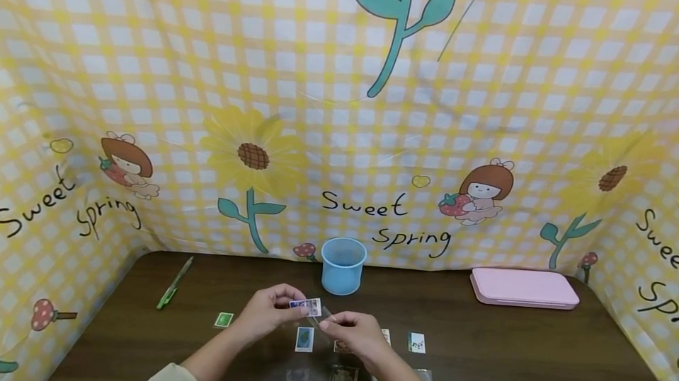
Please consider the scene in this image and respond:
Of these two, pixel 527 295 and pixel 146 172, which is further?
pixel 527 295

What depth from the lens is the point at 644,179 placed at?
632 mm

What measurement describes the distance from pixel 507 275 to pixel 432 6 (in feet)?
1.984

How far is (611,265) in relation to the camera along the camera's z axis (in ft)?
2.330

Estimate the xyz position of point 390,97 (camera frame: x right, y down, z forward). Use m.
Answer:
(0.076, -0.151, 0.512)

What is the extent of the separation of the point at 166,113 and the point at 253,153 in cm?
14.8

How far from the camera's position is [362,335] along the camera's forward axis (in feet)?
1.607

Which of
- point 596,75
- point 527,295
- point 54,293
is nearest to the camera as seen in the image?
point 596,75

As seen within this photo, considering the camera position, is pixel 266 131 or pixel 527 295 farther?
pixel 527 295

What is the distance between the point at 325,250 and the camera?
2.397 ft

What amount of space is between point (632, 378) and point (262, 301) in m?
0.657

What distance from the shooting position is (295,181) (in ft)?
1.972

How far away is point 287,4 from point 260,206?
38.9cm

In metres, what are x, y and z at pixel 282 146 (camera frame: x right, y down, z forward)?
(-0.090, -0.077, 0.554)

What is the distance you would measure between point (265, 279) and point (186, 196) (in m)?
0.248

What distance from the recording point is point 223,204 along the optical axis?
0.665m

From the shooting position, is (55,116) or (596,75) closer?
(596,75)

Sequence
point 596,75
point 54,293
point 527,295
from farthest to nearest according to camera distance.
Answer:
point 527,295
point 54,293
point 596,75

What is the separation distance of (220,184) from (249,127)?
15.9 cm

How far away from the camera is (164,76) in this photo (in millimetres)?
525

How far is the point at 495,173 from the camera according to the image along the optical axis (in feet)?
1.966

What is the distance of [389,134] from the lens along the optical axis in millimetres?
547

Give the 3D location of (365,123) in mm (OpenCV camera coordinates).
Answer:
(40, -114, 529)
